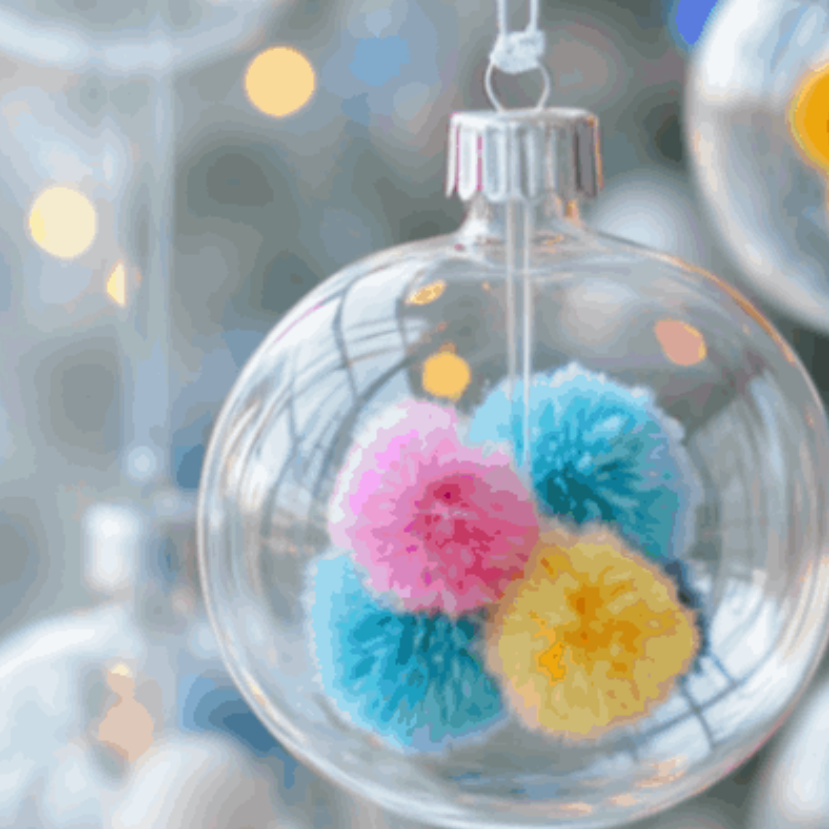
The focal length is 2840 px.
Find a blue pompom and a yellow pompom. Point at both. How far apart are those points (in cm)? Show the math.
Blue pompom: at (600, 457), depth ≈ 35.1 cm
Yellow pompom: at (588, 636), depth ≈ 34.6 cm
Gap in the image plane ≈ 2.2 cm
Depth gap = 35.1 - 34.6 = 0.5 cm
Straight-line distance = sqrt(gap in the image plane^2 + depth gap^2) = sqrt(2.2^2 + 0.5^2) = 2.3 cm
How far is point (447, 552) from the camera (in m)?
0.343
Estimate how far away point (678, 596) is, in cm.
35.8
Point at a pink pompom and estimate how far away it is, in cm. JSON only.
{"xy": [432, 512], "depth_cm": 34.3}
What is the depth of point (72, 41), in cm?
50.1
